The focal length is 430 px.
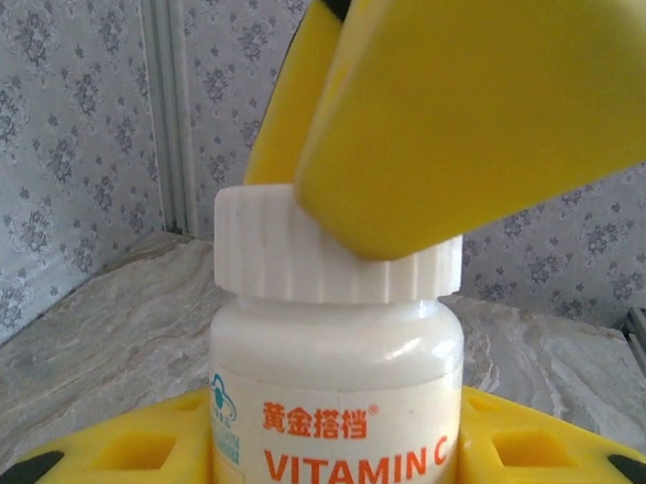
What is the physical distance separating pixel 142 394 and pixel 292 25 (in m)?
0.484

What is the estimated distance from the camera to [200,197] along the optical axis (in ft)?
2.422

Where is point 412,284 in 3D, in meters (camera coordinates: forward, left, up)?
(0.062, -0.013, -0.006)

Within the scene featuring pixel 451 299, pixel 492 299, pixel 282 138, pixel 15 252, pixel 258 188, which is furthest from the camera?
pixel 492 299

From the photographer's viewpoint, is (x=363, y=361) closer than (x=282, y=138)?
Yes

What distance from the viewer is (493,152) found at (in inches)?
1.63

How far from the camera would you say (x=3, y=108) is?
0.423m

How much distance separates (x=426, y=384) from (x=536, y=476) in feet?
0.066

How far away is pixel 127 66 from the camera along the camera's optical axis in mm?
577

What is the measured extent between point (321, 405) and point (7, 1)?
0.520m

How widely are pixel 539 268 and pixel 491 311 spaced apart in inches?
4.72

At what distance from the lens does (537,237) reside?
620 millimetres

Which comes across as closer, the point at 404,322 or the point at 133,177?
the point at 404,322

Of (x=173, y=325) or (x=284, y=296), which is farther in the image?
(x=173, y=325)

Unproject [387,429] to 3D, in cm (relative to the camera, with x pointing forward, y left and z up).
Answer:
(6.2, -0.9, -2.7)

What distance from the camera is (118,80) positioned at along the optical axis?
0.567 m

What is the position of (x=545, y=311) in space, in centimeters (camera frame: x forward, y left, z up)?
(67.0, -34.9, -11.0)

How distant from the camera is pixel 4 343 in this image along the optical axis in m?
0.470

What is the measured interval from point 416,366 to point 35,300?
0.567m

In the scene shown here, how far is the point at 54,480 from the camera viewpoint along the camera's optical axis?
57 mm

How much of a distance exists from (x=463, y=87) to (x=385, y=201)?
0.046 feet

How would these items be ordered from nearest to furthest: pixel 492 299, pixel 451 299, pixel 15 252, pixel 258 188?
pixel 258 188 < pixel 15 252 < pixel 451 299 < pixel 492 299

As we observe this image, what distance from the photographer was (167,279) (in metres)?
0.592
